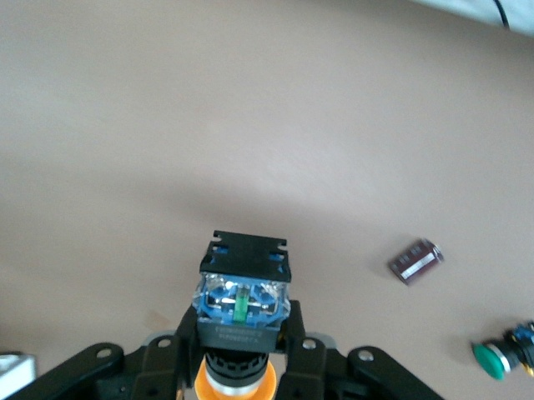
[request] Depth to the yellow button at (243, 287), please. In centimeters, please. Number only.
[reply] 12.7
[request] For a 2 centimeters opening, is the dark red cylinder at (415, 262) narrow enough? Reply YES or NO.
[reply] NO
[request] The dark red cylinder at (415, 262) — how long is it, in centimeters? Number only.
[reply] 5.6
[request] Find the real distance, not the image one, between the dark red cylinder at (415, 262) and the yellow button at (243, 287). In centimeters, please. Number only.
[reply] 29.1
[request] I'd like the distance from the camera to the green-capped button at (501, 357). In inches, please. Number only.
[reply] 14.1
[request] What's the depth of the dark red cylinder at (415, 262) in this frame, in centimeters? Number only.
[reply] 35.8
